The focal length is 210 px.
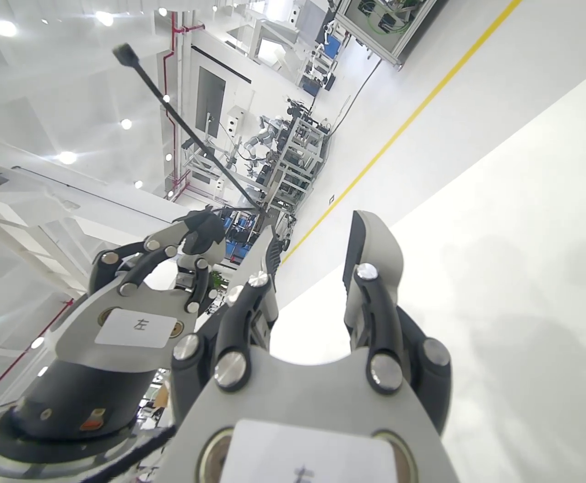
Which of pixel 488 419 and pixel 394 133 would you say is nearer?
pixel 488 419

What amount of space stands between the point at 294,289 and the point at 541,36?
2895 millimetres

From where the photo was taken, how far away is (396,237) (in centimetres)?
33.8

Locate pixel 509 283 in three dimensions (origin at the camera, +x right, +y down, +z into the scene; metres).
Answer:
(0.179, 0.052, 0.184)

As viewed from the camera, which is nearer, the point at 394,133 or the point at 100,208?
the point at 394,133

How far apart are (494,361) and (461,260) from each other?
0.096 metres

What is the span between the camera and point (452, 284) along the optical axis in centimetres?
22.8

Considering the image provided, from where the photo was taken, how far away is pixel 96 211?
16.422ft

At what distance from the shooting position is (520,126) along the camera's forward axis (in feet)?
3.005

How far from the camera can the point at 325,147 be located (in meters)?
4.467

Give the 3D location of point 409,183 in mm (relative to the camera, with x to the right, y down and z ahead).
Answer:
(701, -308, 1452)

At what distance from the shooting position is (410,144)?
1624 mm

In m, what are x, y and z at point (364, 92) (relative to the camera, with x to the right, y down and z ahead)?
(0.915, -2.295, 3.491)

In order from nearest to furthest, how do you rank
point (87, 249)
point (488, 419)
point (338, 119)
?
point (488, 419)
point (338, 119)
point (87, 249)

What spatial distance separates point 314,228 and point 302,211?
3.840 feet

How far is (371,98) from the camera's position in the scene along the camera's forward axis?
9.834 feet

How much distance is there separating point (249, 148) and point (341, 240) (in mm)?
2489

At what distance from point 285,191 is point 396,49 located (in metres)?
2.990

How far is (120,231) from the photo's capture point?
5042 mm

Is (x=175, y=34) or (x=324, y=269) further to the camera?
(x=175, y=34)

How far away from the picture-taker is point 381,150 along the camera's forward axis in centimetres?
205.0

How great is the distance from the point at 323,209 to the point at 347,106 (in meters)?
2.588

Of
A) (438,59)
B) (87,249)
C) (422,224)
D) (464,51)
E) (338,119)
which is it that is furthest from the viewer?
(87,249)
